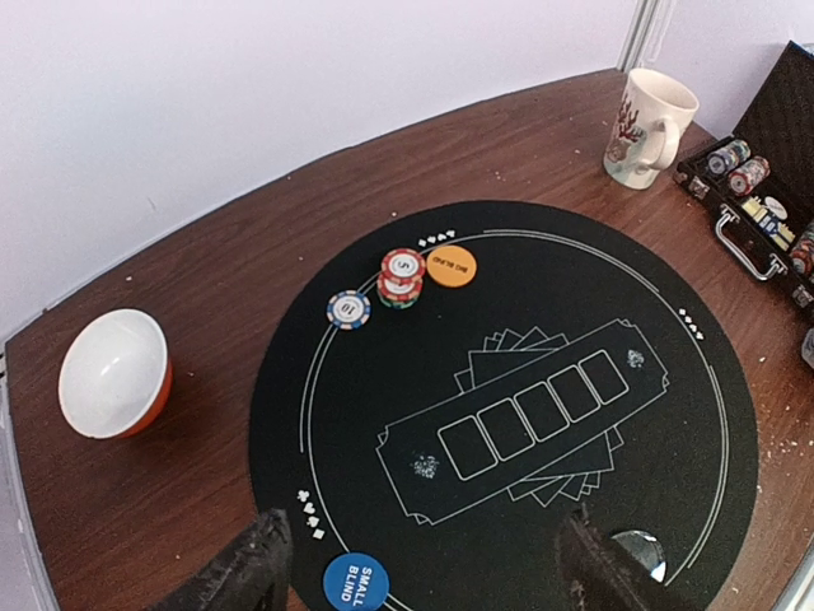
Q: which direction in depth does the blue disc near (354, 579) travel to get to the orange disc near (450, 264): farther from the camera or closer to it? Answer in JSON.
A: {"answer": "farther"}
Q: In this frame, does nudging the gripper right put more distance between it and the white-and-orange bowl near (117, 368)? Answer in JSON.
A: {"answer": true}
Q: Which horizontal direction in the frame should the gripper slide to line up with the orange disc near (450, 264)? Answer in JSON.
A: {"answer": "right"}
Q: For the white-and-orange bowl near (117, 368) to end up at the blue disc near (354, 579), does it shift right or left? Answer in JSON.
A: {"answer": "right"}
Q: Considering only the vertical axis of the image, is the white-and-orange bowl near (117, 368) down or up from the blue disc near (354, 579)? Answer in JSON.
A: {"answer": "up"}
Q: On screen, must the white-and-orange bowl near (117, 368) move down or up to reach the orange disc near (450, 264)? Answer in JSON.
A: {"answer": "up"}
